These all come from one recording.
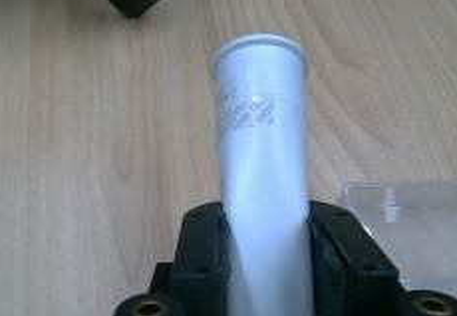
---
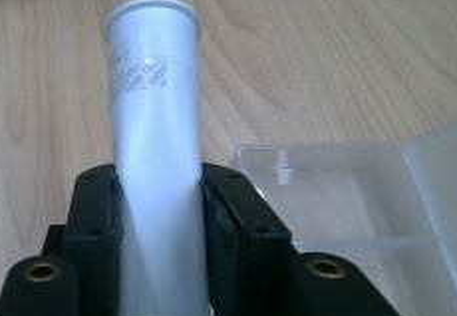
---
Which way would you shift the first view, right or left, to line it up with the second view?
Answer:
Left.
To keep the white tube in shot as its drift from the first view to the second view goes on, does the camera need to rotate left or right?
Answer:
Left.
